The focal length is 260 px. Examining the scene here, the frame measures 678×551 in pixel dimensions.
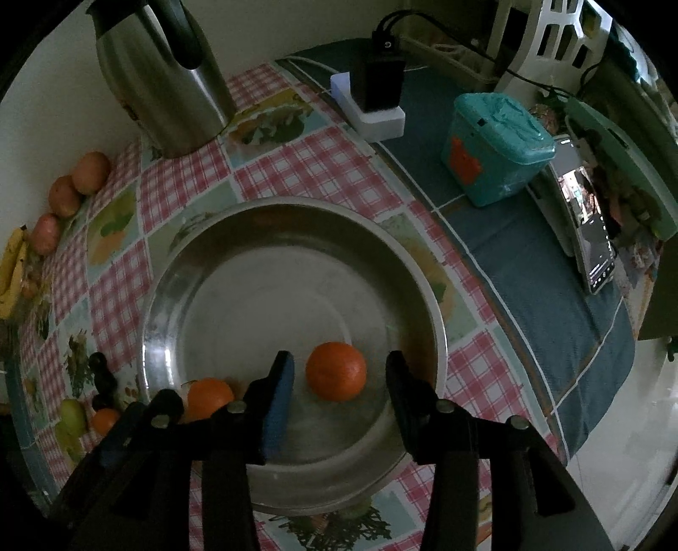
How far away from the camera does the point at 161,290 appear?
180mm

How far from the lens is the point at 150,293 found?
6.89 inches

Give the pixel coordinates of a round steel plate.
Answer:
(254, 237)

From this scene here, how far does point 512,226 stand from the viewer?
205mm

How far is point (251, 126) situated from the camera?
256mm

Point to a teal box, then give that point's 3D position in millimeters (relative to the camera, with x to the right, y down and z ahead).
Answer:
[496,140], at (114, -108, 138)

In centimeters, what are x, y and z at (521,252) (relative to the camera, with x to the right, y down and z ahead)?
(17.2, -3.6, 19.8)

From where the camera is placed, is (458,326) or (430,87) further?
(430,87)

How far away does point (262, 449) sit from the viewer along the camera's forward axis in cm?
6.6

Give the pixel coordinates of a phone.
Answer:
[593, 237]

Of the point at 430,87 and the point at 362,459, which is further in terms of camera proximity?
the point at 430,87

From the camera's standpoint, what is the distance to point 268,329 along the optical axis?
196mm

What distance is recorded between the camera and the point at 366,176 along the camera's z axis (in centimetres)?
22.4

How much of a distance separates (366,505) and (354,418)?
7.8 cm

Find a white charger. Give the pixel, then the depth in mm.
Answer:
(383, 126), 219 mm

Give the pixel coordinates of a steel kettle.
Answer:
(157, 76)

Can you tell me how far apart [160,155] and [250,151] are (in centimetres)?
16.1

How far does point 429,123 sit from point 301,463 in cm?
36.0

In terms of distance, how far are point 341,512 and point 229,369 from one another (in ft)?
0.490

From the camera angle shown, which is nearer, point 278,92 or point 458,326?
point 458,326

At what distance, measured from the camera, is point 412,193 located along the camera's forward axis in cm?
21.8

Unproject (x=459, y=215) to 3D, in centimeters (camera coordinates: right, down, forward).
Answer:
(10.9, -6.9, 21.0)
